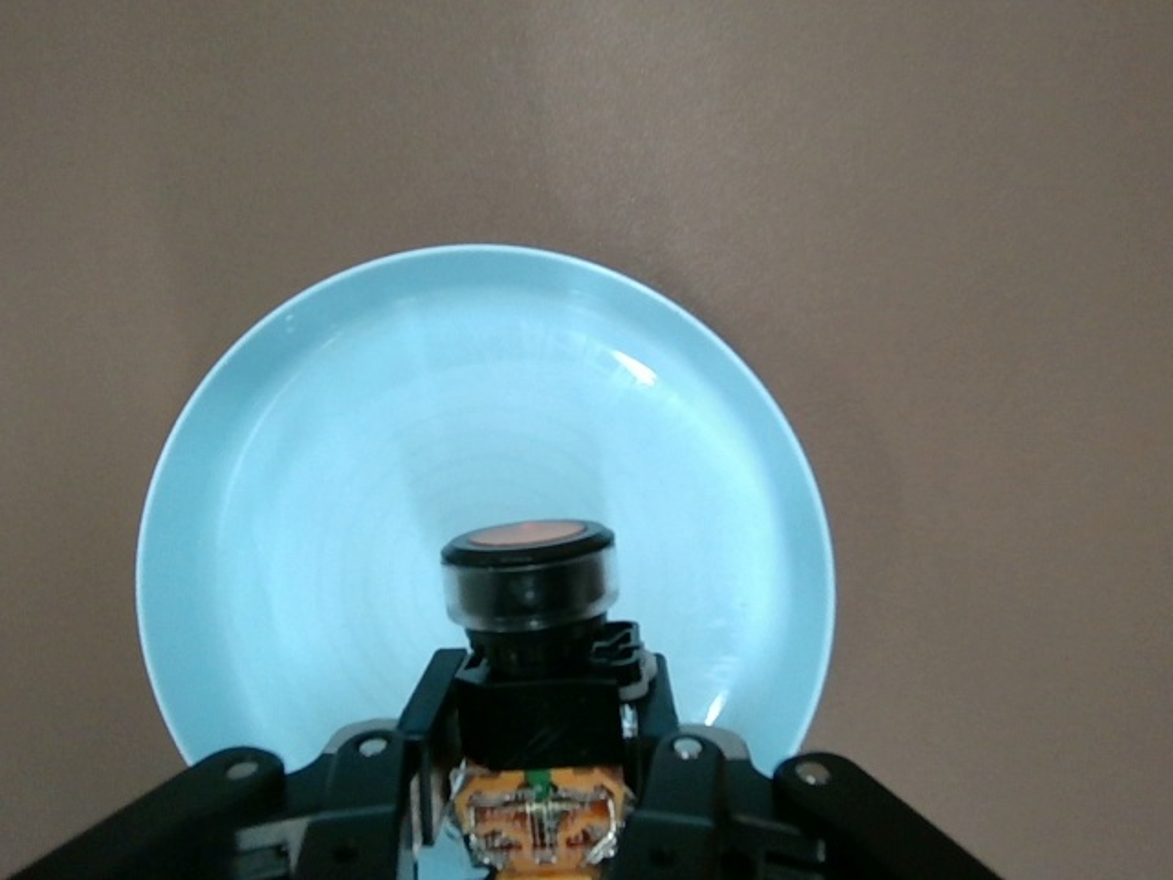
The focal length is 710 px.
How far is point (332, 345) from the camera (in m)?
0.20
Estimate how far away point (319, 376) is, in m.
0.20
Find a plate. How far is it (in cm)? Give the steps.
Position in the image: (442, 393)
Edges: (145, 506), (822, 506)
Span in the image = 822 − 145 = 677 px
Real span ≈ 18.0 cm
Depth = focal length × real span ÷ span in the image = 710 × 18.0 ÷ 677 = 18.9 cm
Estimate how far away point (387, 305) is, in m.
0.19
